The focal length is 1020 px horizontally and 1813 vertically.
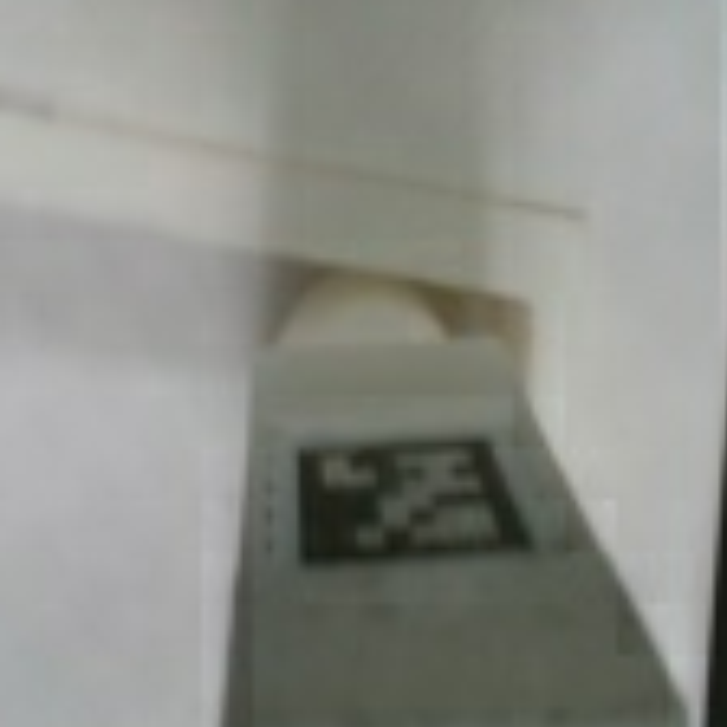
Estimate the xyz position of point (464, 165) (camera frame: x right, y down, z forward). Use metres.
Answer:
(0.013, -0.014, 0.130)

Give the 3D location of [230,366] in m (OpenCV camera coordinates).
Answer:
(-0.020, 0.000, 0.157)

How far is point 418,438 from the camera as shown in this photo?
97 millimetres

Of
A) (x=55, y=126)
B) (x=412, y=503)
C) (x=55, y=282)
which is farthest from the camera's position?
(x=55, y=282)

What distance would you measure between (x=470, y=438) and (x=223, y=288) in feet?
0.219

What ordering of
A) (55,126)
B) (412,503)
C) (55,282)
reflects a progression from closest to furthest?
(412,503), (55,126), (55,282)

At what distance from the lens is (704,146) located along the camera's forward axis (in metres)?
0.131

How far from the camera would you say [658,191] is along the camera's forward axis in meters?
0.131

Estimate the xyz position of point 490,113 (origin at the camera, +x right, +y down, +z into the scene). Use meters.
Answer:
(0.016, -0.018, 0.129)

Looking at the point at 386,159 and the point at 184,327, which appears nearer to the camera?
the point at 386,159

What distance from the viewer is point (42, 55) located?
0.126 metres

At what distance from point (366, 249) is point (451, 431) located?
35mm

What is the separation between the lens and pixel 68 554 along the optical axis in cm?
15.8

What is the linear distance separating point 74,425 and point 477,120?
6.8cm

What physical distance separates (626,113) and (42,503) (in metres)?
0.092

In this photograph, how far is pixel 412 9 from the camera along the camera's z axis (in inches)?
5.02

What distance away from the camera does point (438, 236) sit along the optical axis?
130 mm

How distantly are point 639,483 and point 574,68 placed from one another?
0.032m

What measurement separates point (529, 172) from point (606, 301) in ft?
0.046

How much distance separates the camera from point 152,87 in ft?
0.416

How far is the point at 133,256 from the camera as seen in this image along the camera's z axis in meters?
0.154

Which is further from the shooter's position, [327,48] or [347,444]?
[327,48]

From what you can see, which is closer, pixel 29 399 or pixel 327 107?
pixel 327 107
